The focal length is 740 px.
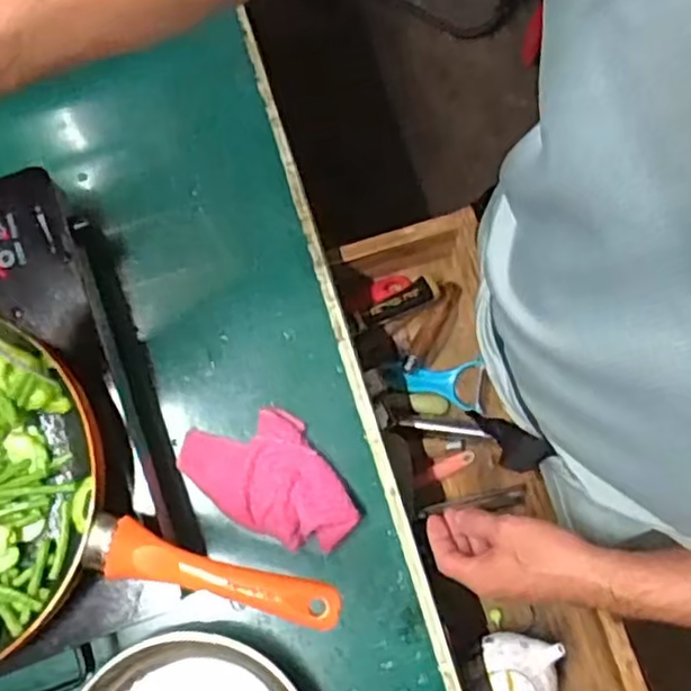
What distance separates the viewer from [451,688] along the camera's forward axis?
619mm

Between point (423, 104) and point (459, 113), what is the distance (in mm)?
82

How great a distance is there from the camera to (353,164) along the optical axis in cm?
153.5

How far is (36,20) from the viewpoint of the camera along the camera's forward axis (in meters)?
0.37

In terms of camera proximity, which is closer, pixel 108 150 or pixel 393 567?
pixel 393 567

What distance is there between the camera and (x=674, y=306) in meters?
0.28

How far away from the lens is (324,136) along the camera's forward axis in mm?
1513

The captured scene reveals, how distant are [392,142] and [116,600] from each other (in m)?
1.20

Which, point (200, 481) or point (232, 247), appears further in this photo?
point (232, 247)

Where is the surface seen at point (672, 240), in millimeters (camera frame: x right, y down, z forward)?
(119, -38, 269)

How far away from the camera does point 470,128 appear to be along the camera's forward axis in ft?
5.25

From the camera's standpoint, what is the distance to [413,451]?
801 mm

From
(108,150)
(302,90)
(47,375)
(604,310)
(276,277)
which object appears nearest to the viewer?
(604,310)

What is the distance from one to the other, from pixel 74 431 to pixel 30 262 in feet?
0.49

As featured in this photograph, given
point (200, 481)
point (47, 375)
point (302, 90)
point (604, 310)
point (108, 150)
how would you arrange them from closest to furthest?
point (604, 310), point (47, 375), point (200, 481), point (108, 150), point (302, 90)

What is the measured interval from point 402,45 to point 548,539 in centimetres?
131.4

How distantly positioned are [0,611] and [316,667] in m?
0.25

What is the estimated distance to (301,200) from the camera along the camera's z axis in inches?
28.12

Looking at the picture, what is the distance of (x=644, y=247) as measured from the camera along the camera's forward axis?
28.7cm

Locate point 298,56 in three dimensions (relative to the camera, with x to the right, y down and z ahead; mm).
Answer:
(-94, -580, 1481)

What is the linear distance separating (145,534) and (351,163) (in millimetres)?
1149

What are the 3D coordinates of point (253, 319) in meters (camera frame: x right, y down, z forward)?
(-0.086, -0.025, 0.689)

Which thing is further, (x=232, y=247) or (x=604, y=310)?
(x=232, y=247)
